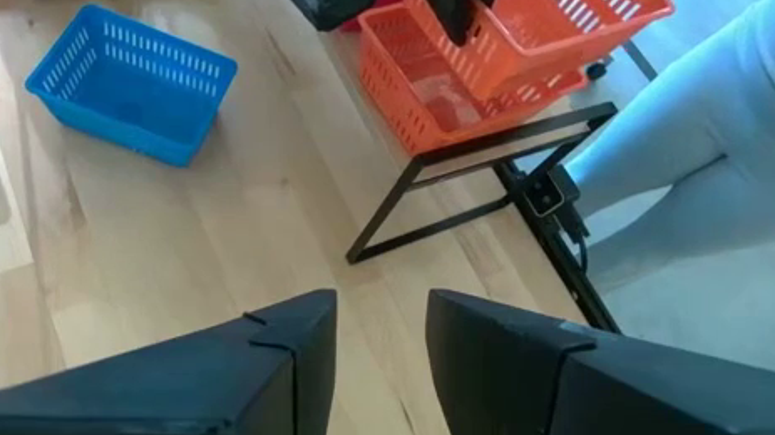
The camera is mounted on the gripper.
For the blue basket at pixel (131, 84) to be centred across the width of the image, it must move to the right.
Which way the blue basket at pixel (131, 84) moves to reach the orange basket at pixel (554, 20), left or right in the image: right.
